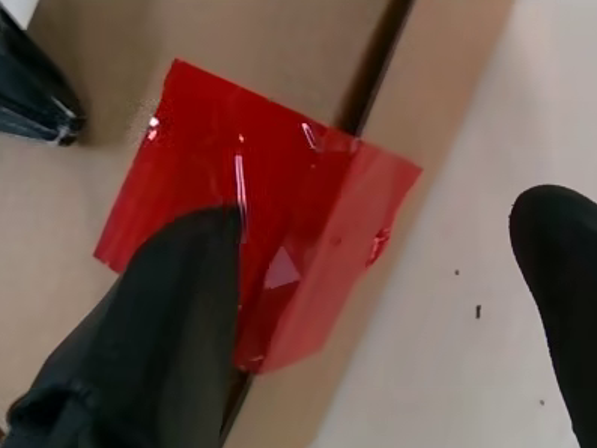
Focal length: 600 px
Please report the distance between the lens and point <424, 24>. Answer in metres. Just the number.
0.11
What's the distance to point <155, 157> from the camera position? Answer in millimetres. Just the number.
125
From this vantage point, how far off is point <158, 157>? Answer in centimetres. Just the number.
12
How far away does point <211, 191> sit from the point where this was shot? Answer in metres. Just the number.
0.12
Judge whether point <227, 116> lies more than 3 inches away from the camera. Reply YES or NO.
YES
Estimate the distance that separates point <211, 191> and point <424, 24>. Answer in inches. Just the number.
2
